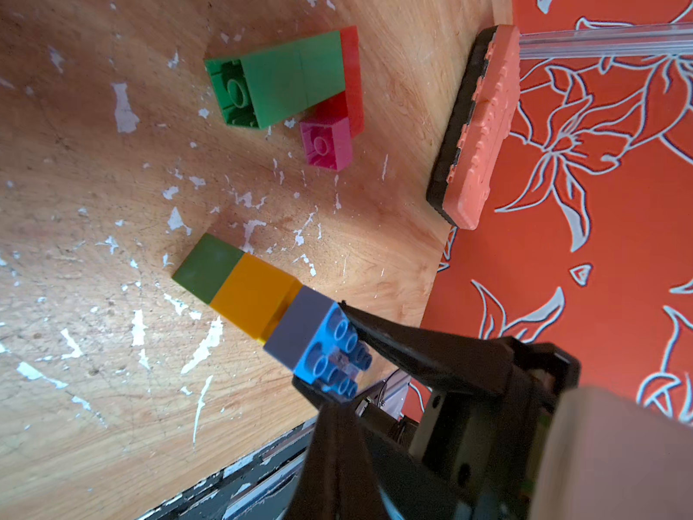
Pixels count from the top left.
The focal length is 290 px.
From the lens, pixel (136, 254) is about 15.2 centimeters away.
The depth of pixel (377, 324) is 15.1 centimeters.
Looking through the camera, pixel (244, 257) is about 15.6 centimeters away.
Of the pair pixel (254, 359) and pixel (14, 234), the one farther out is pixel (254, 359).
